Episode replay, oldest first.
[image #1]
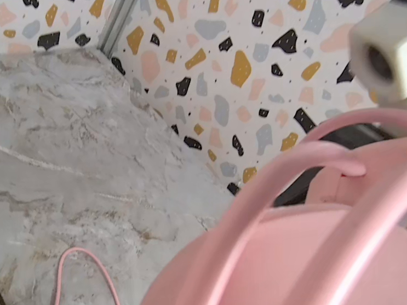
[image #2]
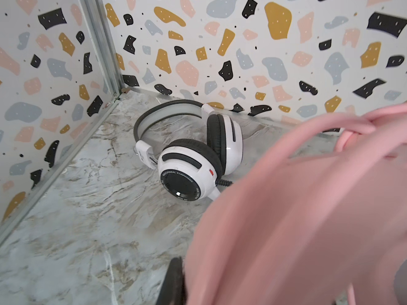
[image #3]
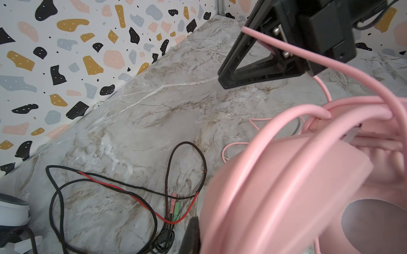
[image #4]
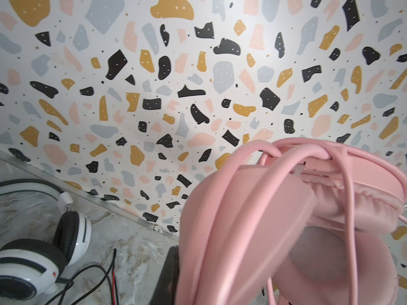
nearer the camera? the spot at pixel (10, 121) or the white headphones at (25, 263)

white headphones at (25, 263)

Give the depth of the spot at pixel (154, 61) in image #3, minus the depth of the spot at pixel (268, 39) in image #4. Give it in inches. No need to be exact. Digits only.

9

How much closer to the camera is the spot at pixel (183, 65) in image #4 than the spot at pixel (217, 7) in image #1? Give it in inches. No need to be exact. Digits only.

17

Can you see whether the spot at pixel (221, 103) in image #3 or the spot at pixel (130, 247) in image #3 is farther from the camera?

spot at pixel (221, 103) in image #3

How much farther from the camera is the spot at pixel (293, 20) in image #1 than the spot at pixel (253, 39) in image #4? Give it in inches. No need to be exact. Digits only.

15

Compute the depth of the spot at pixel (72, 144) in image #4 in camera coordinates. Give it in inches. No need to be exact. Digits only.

16

